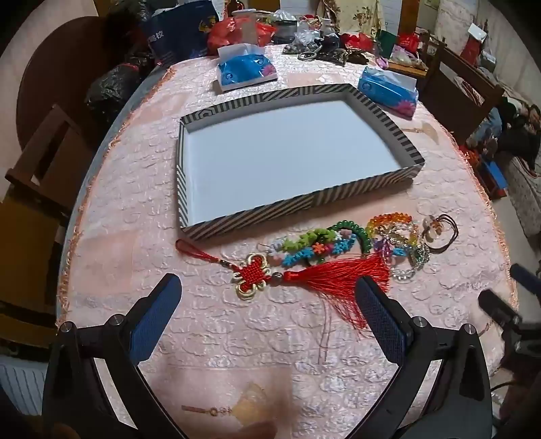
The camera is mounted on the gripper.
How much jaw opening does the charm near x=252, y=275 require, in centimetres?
4.5 centimetres, roughly.
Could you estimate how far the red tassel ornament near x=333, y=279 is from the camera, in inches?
It's roughly 8.0 inches from the lens.
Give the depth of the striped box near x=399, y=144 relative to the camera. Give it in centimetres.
It's roughly 26.0 centimetres from the lens.
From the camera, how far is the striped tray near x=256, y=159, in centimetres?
It's about 28.5 centimetres away.
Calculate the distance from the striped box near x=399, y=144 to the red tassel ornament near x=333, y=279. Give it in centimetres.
Straight line: 23.3 centimetres.
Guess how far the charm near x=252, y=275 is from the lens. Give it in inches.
8.4 inches, roughly.
